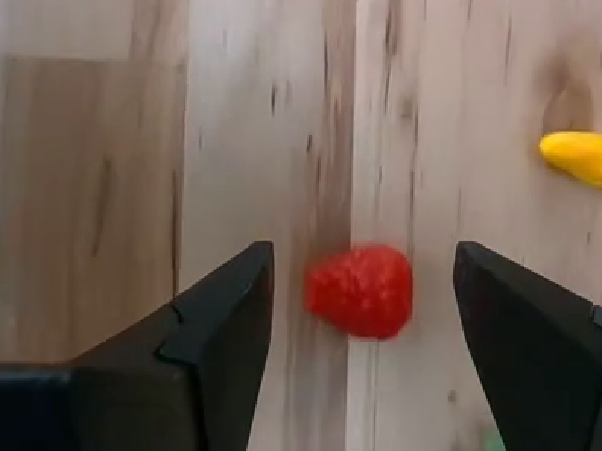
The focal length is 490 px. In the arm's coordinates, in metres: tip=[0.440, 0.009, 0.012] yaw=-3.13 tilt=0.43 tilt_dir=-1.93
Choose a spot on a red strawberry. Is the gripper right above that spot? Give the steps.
Red strawberry: pixel (358, 283)
Spot straight below the gripper: (362, 261)
Error right in the picture ~ -0.001 m
Error up in the picture ~ -0.005 m
Picture right, in the arm's axes = (cos(yaw), sin(yaw)) = (cos(-3.13), sin(-3.13)) = (-1.000, -0.012)
Picture up, in the arm's axes = (-sin(yaw), cos(yaw)) = (0.012, -1.000)
Move = error right * picture right + error up * picture up = -0.001 * (-1.000, -0.012) + (-0.005) * (0.012, -1.000) = (0.001, 0.005) m
Target = tip + move = (0.440, 0.009) + (0.001, 0.005) = (0.441, 0.014) m
Length of the move = sqrt(0.001**2 + 0.005**2) = 0.005 m
Lined up (within 0.02 m)? 0.005 < 0.02, so yes
